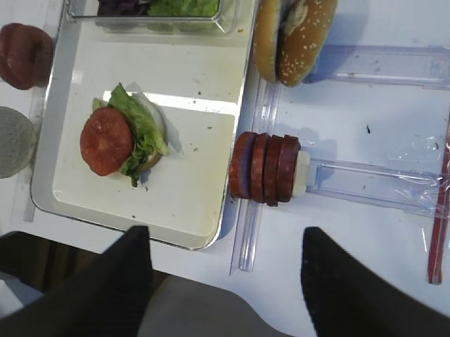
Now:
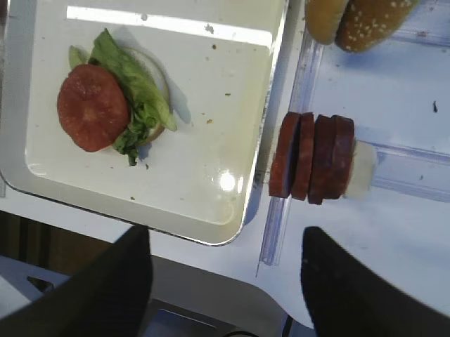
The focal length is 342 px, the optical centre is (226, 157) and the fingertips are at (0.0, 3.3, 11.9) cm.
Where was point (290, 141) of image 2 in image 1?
[244, 149]
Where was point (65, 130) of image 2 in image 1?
[84, 160]
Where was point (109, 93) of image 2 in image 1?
[118, 127]
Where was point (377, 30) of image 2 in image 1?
[299, 66]
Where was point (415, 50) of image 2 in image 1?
[349, 87]
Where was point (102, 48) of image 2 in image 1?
[116, 97]
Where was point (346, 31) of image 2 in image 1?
[282, 70]
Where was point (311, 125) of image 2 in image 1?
[263, 139]
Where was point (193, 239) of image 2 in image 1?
[178, 244]
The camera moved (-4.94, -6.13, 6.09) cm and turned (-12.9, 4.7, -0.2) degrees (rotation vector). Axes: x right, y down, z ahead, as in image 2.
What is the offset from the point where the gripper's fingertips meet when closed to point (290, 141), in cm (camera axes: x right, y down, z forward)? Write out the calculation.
Match in image 1: (244, 149)
Lens distortion: small
Corrected for the turn = (244, 149) rotated by (12.9, -4.7, 0.2) degrees = (216, 70)
Shift in x = 216 - 290 = -74 px
Pixels from centre = 216 - 226 = -10 px
Depth = (focal length * move right - pixels from centre * move ahead) / shift = (342 * (-4.94) - (-10) * 6.09) / (-74) = (-1689.48 - (-60.9)) / (-74) = -1628.58 / (-74) = 22.0 cm
Right of the camera = (x - centre x) * depth / focal length = (290 - 226) * 22.0 / 342 = 4.1 cm
Down from the camera = (y - centre y) * depth / focal length = (141 - 157) * 22.0 / 342 = -1.0 cm
Offset = (right, down, depth) - fingertips = (4.1, -1.0, 22.0) - (0.0, 3.3, 11.9) = (4.1, -4.3, 10.1) cm
Between the fingers? no
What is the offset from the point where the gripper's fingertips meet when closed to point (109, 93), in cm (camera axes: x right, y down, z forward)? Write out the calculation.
Match in image 1: (118, 127)
Lens distortion: small
Corrected for the turn = (118, 127) rotated by (12.9, -4.7, 0.2) degrees = (80, 44)
Shift in y = 44 - 93 = -49 px
Pixels from centre = 44 - 157 = -113 px
Depth = (focal length * move down - pixels from centre * move ahead) / shift = (342 * (-6.13) - (-113) * 6.09) / (-49) = (-2096.46 - (-688.17)) / (-49) = -1408.29 / (-49) = 28.7 cm
Right of the camera = (x - centre x) * depth / focal length = (109 - 226) * 28.7 / 342 = -9.8 cm
Down from the camera = (y - centre y) * depth / focal length = (93 - 157) * 28.7 / 342 = -5.4 cm
Offset = (right, down, depth) - fingertips = (-9.8, -5.4, 28.7) - (0.0, 3.3, 11.9) = (-9.8, -8.7, 16.8) cm
Between the fingers? no
